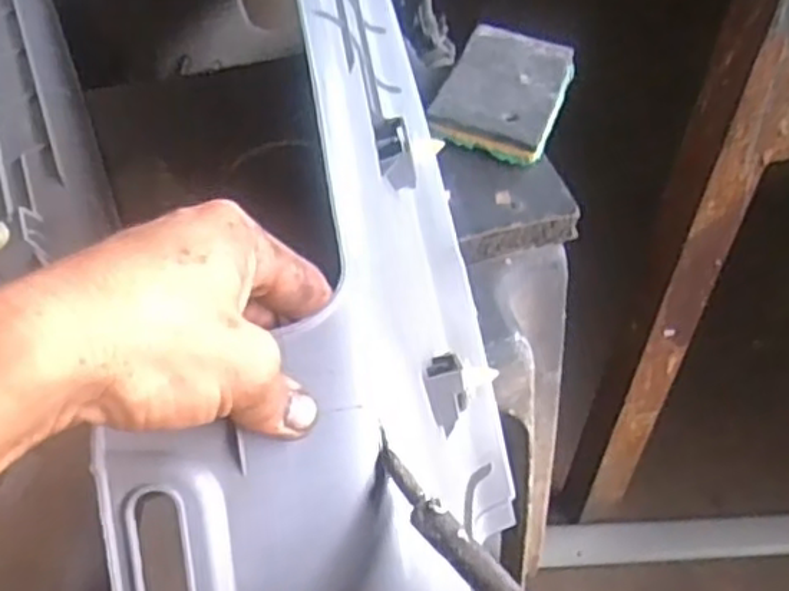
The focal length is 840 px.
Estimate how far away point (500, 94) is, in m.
0.497
